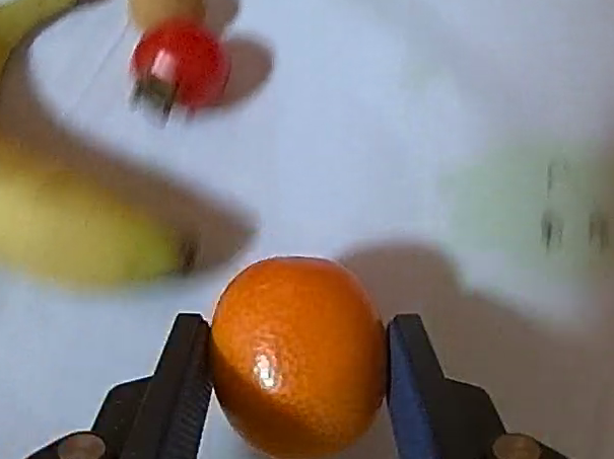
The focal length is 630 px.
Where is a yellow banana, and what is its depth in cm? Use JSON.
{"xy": [13, 206], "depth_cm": 13.6}
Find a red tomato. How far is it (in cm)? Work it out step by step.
Location: (183, 68)
Edge pixels: (133, 72), (227, 57)
Apparent size = sqrt((227 - 133)**2 + (72 - 57)**2) = 95 px
Physical size ~ 2.7 cm
Distance = focal length * physical size / apparent size = 630 * 2.7 / 95 = 17.9 cm
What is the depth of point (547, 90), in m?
0.179
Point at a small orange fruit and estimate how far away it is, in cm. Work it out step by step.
Location: (300, 352)
Edge pixels: (211, 359), (386, 359)
Apparent size = 386 - 211 = 175 px
Physical size ~ 3.1 cm
Distance = focal length * physical size / apparent size = 630 * 3.1 / 175 = 11.2 cm
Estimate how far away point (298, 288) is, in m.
0.110
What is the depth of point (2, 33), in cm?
19.0
